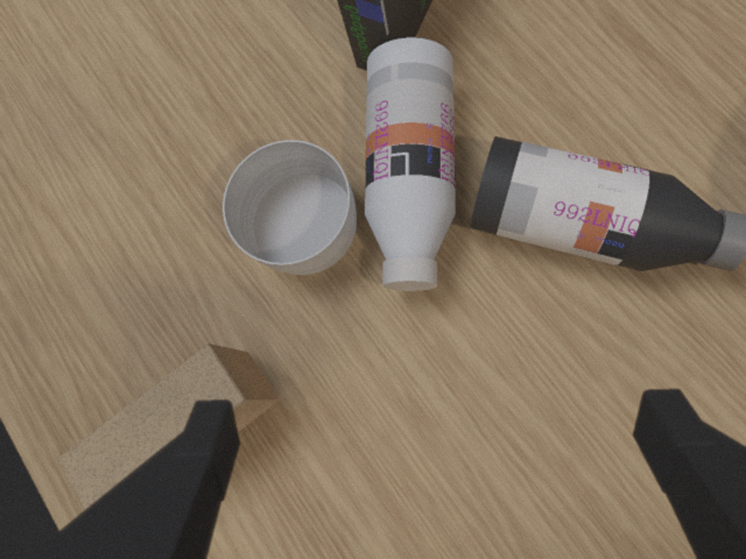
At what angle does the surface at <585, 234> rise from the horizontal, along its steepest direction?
52°.
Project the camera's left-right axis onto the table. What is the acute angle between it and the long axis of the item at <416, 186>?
89°.
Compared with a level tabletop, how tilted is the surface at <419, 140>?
15°.
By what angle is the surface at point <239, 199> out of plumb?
3°.
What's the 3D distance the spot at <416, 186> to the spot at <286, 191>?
0.10 metres.
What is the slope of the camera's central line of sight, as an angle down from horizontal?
76°.
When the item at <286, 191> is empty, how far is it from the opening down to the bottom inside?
0.04 metres.
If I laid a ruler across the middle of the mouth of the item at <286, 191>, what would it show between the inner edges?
0.07 metres.
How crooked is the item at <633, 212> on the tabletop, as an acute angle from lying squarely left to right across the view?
17°.
